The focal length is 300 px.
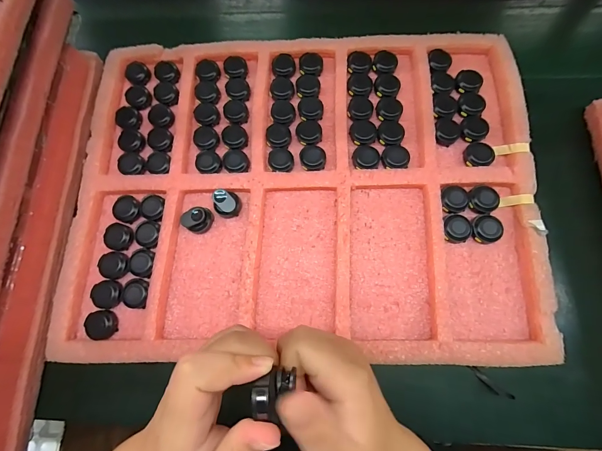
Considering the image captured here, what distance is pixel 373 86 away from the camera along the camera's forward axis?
360 mm

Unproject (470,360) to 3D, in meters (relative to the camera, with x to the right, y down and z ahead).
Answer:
(0.158, 0.126, 0.279)

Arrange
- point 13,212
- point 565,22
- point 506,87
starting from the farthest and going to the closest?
point 565,22 → point 506,87 → point 13,212

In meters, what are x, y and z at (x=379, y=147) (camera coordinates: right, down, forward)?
(0.090, -0.090, 0.343)

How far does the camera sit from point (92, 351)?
302mm

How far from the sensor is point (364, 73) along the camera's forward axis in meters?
0.36

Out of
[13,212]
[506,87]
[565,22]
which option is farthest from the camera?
[565,22]

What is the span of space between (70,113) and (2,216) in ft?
0.49

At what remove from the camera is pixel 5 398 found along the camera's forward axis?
0.935 ft

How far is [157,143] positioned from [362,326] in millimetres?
312

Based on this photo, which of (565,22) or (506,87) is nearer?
(506,87)

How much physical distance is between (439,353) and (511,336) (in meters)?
0.08

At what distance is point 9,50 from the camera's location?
26.7cm

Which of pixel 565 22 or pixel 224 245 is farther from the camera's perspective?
pixel 565 22

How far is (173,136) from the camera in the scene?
35.4cm

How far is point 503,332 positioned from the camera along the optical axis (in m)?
0.30

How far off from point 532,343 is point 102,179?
19.00 inches

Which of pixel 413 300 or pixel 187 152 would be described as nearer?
pixel 413 300

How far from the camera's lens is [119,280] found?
327 millimetres

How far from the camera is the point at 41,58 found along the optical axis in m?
0.30

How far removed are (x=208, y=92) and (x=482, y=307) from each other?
1.291 ft

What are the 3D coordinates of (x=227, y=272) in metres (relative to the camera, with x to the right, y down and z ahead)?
(-0.080, 0.052, 0.327)

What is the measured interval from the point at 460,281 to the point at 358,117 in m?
0.21
